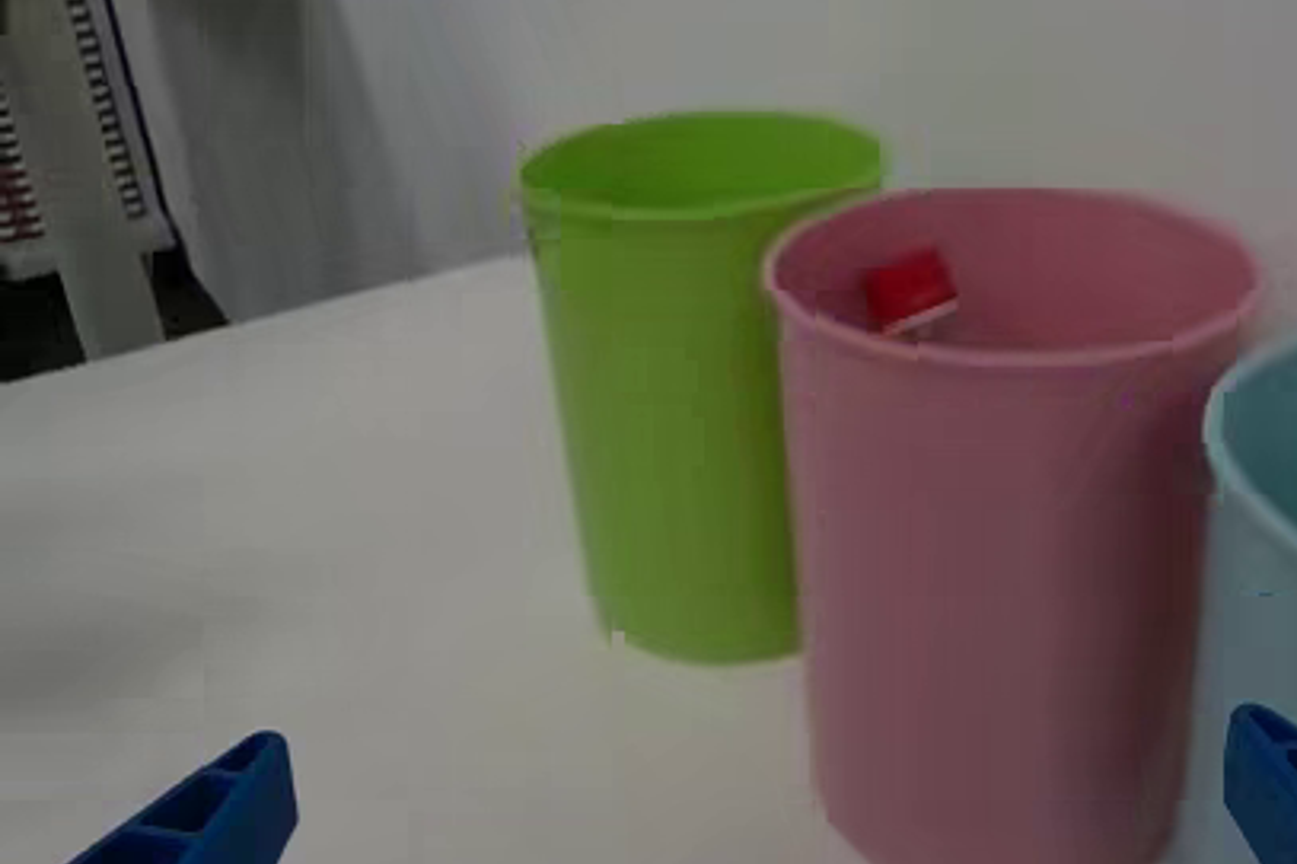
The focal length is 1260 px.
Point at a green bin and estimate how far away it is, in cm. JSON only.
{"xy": [683, 380], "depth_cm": 52.1}
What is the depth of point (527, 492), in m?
0.738
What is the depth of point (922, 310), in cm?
48.1
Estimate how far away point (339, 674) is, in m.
0.594
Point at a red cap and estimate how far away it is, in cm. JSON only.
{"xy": [912, 294], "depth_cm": 48.1}
